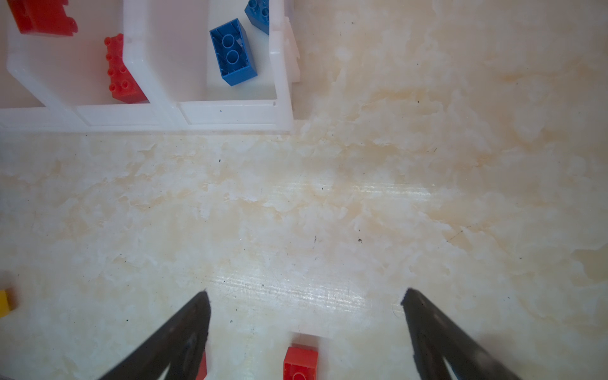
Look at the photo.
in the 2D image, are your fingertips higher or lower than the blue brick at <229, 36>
lower
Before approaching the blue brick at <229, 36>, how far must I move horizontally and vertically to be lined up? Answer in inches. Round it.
3 inches left / 4 inches up
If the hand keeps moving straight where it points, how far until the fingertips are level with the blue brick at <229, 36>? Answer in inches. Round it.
7 inches
